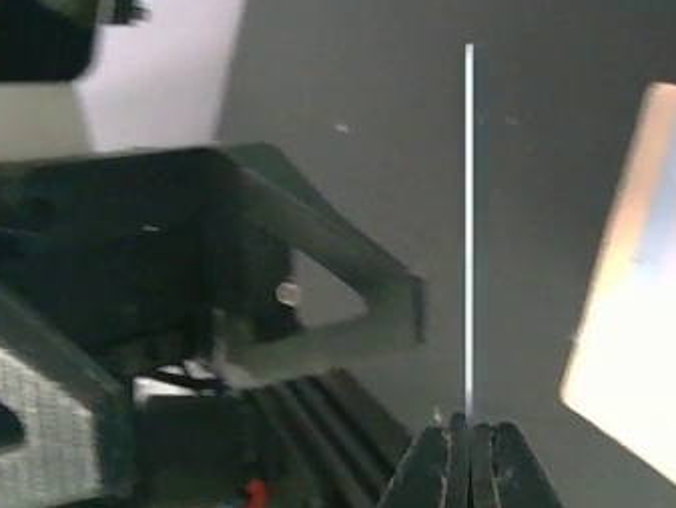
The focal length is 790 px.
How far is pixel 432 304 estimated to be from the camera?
33.5 centimetres

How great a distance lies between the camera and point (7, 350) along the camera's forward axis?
0.127 metres

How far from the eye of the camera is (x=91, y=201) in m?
0.192

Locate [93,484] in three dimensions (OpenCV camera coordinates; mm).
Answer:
(-35, 33, 123)

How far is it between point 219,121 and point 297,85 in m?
0.164

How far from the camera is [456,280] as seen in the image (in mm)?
320

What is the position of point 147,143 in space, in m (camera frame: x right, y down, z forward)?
(-0.164, -0.098, 0.710)

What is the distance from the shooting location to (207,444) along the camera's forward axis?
0.440 m

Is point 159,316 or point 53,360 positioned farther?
point 159,316

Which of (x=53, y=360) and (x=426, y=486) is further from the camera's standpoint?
(x=53, y=360)

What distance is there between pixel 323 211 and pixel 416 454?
113 millimetres

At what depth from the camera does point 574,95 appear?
26.3 cm

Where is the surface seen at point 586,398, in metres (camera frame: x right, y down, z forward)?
(0.078, 0.045, 0.242)

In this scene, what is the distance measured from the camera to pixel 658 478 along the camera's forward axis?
21.6cm

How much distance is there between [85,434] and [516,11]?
24.1 cm

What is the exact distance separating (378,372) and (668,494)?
17.6cm

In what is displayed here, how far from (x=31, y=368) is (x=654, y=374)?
0.162 m

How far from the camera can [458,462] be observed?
8.0 centimetres

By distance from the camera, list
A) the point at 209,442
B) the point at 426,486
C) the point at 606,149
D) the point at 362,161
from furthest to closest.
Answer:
the point at 209,442 → the point at 362,161 → the point at 606,149 → the point at 426,486

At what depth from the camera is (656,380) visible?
21.3cm

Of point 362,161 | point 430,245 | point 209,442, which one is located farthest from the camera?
point 209,442

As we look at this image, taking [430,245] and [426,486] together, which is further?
[430,245]
